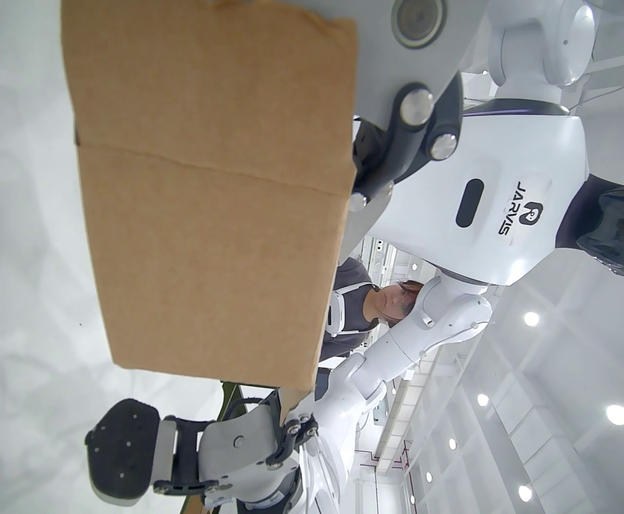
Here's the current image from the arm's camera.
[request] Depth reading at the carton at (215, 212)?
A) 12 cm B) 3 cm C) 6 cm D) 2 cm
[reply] C
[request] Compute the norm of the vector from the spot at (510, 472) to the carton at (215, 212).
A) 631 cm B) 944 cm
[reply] A
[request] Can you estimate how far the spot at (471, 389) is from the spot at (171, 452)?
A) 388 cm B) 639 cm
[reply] B
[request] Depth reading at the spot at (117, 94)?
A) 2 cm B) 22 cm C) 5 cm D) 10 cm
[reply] C
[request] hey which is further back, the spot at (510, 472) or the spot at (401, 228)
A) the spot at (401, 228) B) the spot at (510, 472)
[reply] B
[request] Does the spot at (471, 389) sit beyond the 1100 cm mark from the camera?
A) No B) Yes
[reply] A
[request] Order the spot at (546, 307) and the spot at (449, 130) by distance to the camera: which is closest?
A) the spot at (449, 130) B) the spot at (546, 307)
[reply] A
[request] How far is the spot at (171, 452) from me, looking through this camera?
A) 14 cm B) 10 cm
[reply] A
